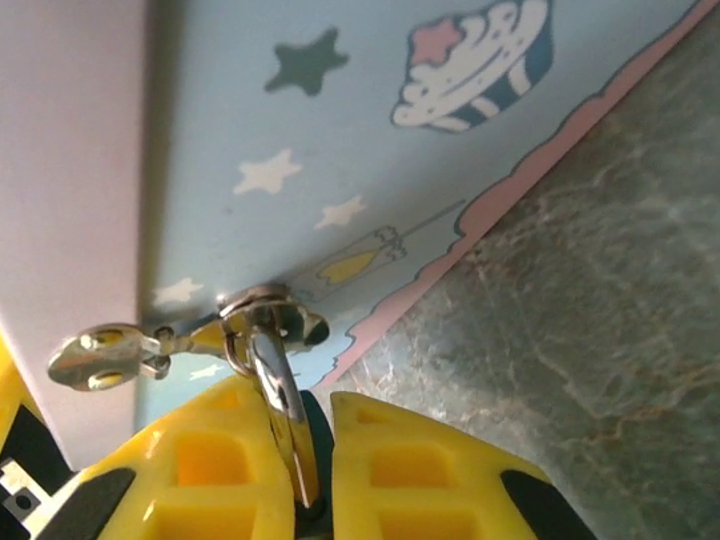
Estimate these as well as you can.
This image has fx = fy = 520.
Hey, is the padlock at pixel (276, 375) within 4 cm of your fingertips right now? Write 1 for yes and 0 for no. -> 1
